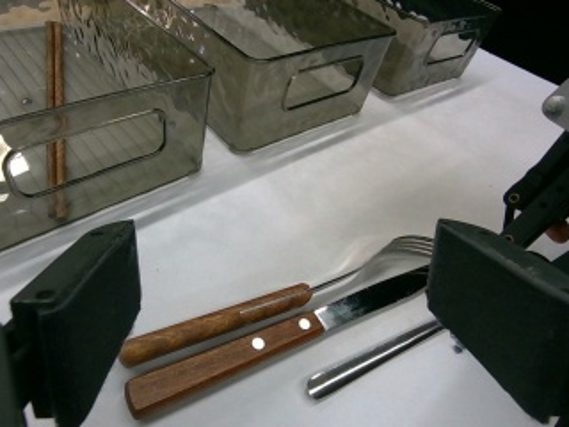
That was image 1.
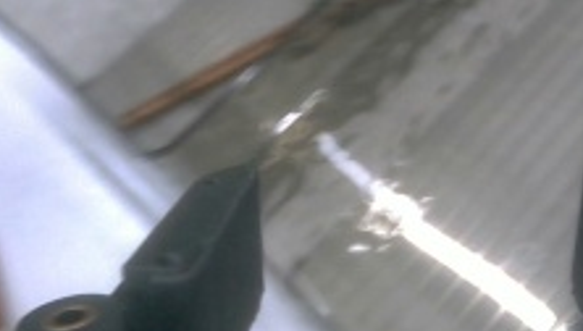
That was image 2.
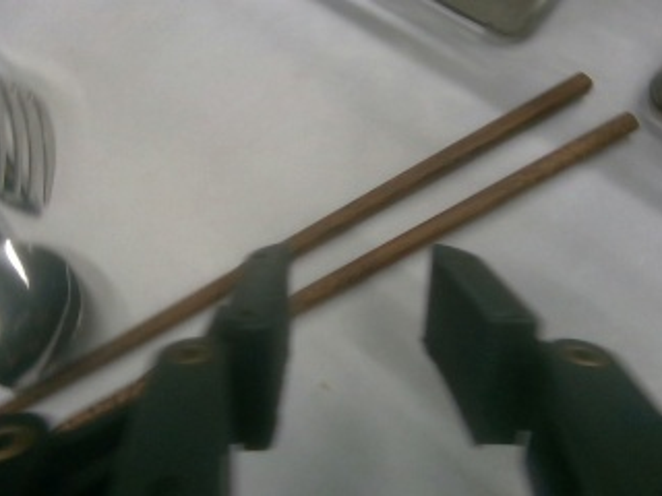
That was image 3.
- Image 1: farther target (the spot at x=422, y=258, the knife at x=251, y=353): spot at x=422, y=258
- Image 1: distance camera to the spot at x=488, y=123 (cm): 41
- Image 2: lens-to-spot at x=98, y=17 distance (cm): 33
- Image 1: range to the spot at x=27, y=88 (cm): 29
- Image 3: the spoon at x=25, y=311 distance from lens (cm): 12
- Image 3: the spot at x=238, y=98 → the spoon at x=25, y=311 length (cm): 10
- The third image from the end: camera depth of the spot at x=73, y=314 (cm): 6
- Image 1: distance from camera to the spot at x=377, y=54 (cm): 32
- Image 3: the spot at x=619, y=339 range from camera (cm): 12
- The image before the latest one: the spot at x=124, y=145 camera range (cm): 32
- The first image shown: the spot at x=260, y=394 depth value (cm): 18
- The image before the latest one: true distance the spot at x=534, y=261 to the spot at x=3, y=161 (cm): 28
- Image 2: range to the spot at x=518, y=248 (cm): 22
